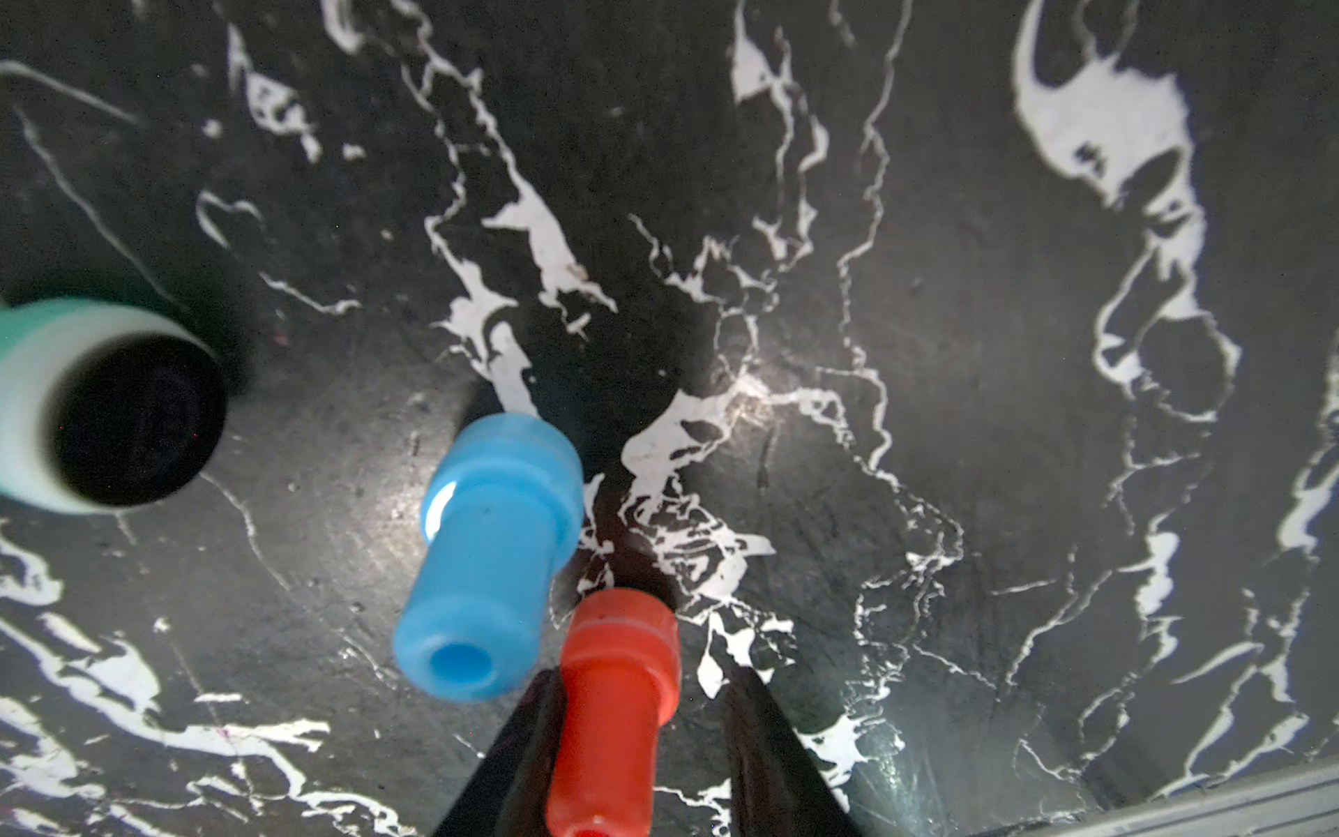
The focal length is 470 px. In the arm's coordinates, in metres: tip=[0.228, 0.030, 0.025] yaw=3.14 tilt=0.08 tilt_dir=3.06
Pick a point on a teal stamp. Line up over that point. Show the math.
Teal stamp: at (108, 405)
Where the gripper would land: (653, 691)
Offset right in the image ≈ -0.069 m
Offset up in the image ≈ 0.064 m
Image right, in the arm's axes = (cos(yaw), sin(yaw)) = (cos(3.14), sin(3.14)) = (-1.000, 0.002)
Image up, in the arm's axes = (-sin(yaw), cos(yaw)) = (-0.002, -1.000)
Move = offset right × image right + offset up × image up = -0.069 × (-1.000, 0.002) + 0.064 × (-0.002, -1.000) = (0.069, -0.064) m
Target = tip + move = (0.228, 0.030) + (0.069, -0.064) = (0.297, -0.034) m
Length of the move = √(0.069² + (-0.064)²) = 0.094 m
Lined up already (within 0.02 m)? 0.094 ≥ 0.02, so no
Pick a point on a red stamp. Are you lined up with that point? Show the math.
Red stamp: at (615, 695)
Where the gripper would land: (653, 691)
Offset right in the image ≈ -0.007 m
Offset up in the image ≈ 0.013 m
Image right, in the arm's axes = (cos(yaw), sin(yaw)) = (cos(3.14), sin(3.14)) = (-1.000, 0.002)
Image up, in the arm's axes = (-sin(yaw), cos(yaw)) = (-0.002, -1.000)
Move = offset right × image right + offset up × image up = -0.007 × (-1.000, 0.002) + 0.013 × (-0.002, -1.000) = (0.007, -0.013) m
Target = tip + move = (0.228, 0.030) + (0.007, -0.013) = (0.235, 0.017) m
Length of the move = √(0.007² + (-0.013)²) = 0.015 m
Lined up (within 0.02 m)? 0.015 < 0.02, so yes
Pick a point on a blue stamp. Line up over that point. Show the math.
Blue stamp: at (492, 559)
Where the gripper would land: (653, 691)
Offset right in the image ≈ -0.022 m
Offset up in the image ≈ 0.046 m
Image right, in the arm's axes = (cos(yaw), sin(yaw)) = (cos(3.14), sin(3.14)) = (-1.000, 0.002)
Image up, in the arm's axes = (-sin(yaw), cos(yaw)) = (-0.002, -1.000)
Move = offset right × image right + offset up × image up = -0.022 × (-1.000, 0.002) + 0.046 × (-0.002, -1.000) = (0.022, -0.046) m
Target = tip + move = (0.228, 0.030) + (0.022, -0.046) = (0.250, -0.016) m
Length of the move = √(0.022² + (-0.046)²) = 0.051 m
Lined up already (within 0.02 m)? 0.051 ≥ 0.02, so no
